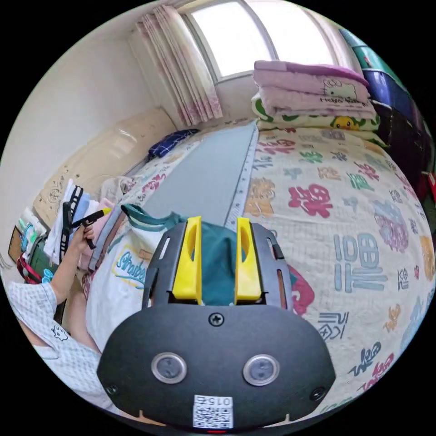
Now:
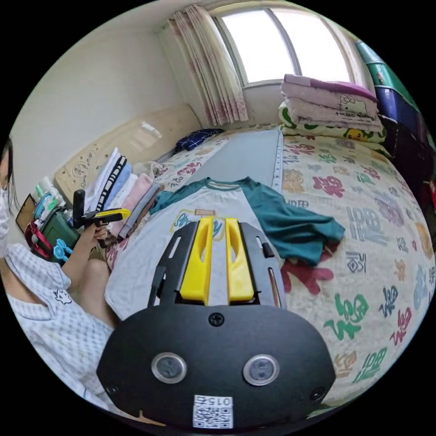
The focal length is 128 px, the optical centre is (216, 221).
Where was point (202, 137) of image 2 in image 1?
[174, 141]
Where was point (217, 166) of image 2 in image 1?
[177, 181]
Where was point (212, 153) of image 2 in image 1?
[179, 160]
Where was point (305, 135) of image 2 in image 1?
[284, 128]
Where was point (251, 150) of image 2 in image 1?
[218, 154]
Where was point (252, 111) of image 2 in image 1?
[227, 106]
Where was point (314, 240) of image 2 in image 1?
hidden
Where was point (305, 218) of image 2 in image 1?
hidden
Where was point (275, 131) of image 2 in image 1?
[250, 126]
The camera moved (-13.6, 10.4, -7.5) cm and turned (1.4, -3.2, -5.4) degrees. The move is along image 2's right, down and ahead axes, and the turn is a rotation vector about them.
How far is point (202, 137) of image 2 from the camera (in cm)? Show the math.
Match in image 1: (174, 141)
Lens distortion: too large to triangulate
Depth ≈ 130.3 cm
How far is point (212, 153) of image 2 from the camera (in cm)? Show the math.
Match in image 1: (179, 160)
Lens distortion: too large to triangulate
Depth ≈ 89.3 cm
